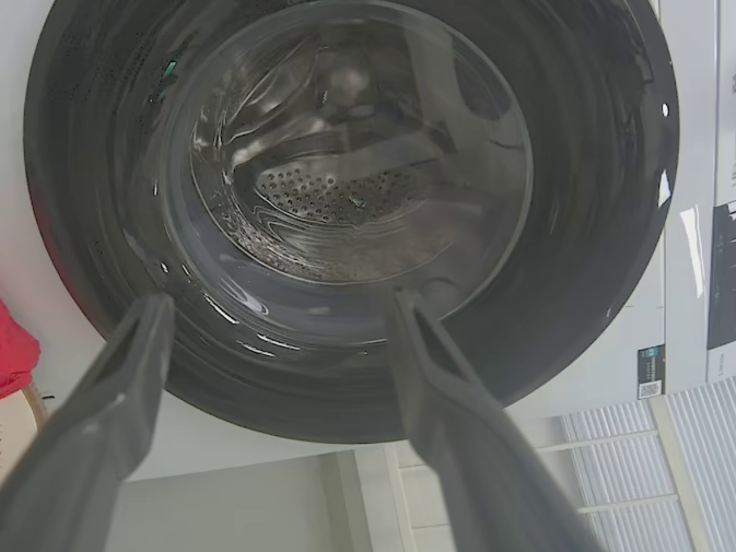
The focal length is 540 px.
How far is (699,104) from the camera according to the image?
0.43 metres

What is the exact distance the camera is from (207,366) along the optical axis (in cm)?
49.4

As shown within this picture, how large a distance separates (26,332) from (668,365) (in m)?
0.63

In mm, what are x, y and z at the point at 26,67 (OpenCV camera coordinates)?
(-268, -165, 387)

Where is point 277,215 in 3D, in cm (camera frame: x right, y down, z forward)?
(-8.7, -5.7, 50.2)

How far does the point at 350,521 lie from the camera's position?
1.84 metres

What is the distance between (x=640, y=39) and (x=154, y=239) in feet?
1.28

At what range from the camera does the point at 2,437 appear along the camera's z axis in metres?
0.48

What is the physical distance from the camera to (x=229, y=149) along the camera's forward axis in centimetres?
46.5

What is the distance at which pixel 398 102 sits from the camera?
17.27 inches

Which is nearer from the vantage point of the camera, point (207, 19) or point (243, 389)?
point (207, 19)

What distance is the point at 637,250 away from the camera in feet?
1.42

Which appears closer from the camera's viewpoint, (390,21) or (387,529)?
(390,21)

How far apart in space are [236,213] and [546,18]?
0.30 metres

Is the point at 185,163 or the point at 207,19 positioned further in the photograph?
the point at 185,163

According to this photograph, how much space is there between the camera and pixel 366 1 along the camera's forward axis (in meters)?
0.38

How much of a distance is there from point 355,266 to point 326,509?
4.761 feet

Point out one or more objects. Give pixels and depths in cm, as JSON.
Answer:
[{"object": "door", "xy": [348, 164], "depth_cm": 47.5}]
